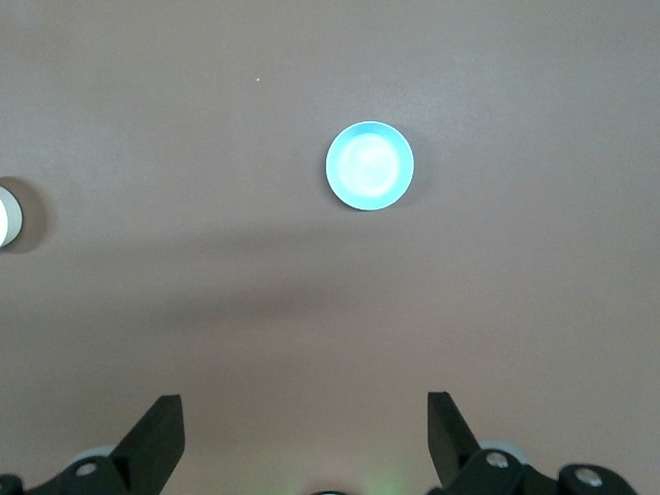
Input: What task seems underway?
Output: Possibly reaching for a small dish; nothing is clearly grasped yet.
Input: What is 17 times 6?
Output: 102
Input: Find the real distance, not the image one, between the blue bowl located at (370, 164) and the spot at (133, 68). Give it in millimetres. A rough figure will do. Say it as you would aloud.
Output: three hundred sixty-eight millimetres
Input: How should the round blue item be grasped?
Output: Open the fingers around it and grip it gently by its rim or sides.
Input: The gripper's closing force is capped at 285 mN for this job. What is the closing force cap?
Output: 285 mN
Input: From where this photo was taken, how far away is the spot at (342, 182) (millimetres)? A rough figure will do. Say it as you would aloud.
Output: six hundred eight millimetres
Input: Checking: how far is the spot at (223, 171) from my camera right now (millimetres)? A rough figure will do. Say it as you would aloud.
Output: six hundred nineteen millimetres
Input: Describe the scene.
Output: A plain grey-beige surface is seen from a gripper camera, with two black gripper fingers at the bottom edge. A round, light blue dish sits above the centre, and part of a pale round object shows at the left edge. Soft shadows and a faint greenish glow fall on the surface.
Input: From the camera, how far is the blue bowl located at (370, 164) (millimetres)? A rough figure will do. Say it as you would aloud.
Output: six hundred six millimetres
